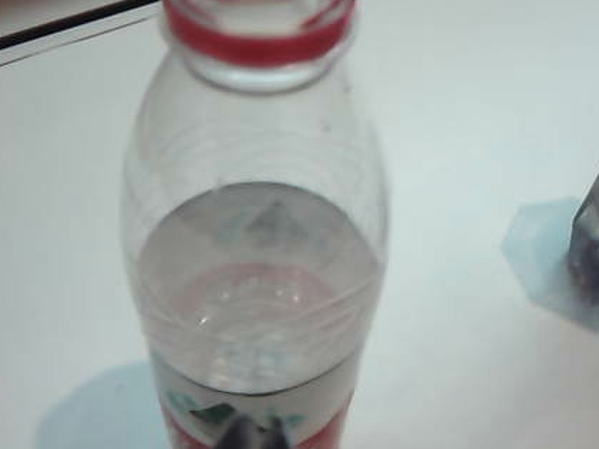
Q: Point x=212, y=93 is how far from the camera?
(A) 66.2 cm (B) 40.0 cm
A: (B)
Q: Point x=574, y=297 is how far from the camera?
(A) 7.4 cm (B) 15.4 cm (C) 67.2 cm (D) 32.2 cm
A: (D)
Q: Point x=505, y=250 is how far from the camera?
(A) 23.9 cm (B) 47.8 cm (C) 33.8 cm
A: (C)
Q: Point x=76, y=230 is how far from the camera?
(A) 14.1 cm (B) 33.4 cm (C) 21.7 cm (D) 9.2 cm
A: (B)
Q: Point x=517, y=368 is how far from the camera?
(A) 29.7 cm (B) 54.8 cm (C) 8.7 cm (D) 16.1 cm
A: (A)
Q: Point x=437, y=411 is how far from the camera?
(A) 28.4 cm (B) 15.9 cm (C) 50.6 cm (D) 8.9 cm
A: (A)
